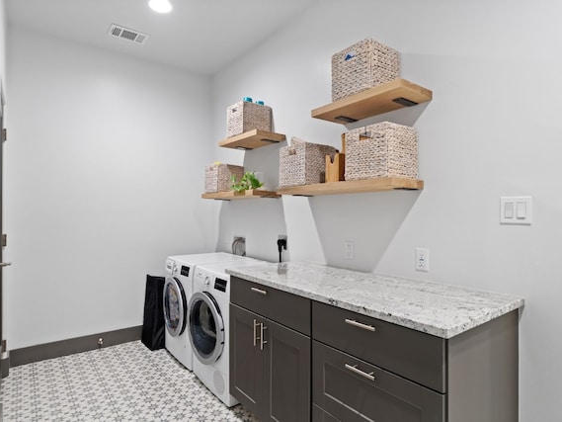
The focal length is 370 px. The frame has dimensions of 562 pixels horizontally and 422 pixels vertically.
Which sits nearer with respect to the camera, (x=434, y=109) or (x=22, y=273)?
(x=434, y=109)

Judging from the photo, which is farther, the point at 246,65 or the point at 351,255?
the point at 246,65

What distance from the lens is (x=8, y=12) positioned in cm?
270

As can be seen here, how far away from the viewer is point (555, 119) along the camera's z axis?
1487mm

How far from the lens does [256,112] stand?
117 inches

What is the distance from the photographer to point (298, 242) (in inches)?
108

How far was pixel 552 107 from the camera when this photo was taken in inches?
59.0

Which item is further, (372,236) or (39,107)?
(39,107)

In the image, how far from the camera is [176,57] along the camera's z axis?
11.4 ft

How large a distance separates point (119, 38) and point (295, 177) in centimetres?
209

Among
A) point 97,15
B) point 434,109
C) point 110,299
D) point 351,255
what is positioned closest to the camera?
point 434,109

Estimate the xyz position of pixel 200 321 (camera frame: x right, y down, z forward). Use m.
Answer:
(-0.58, 0.79, 2.62)

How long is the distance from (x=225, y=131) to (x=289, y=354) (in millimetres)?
2513

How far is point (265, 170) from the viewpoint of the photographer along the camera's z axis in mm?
3145

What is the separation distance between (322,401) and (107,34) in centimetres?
316

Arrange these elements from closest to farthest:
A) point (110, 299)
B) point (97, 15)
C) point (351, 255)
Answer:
point (351, 255) → point (97, 15) → point (110, 299)

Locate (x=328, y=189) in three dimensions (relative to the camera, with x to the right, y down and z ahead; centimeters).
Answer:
(27, -12, 210)

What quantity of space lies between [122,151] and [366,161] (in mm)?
2488

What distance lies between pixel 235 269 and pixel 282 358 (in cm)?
66

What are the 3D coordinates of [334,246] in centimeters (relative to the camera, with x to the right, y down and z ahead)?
(36, 24, 245)

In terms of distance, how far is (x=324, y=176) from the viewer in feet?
7.60

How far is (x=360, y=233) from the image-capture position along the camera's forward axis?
7.44 feet

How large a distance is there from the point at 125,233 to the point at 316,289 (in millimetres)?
2341
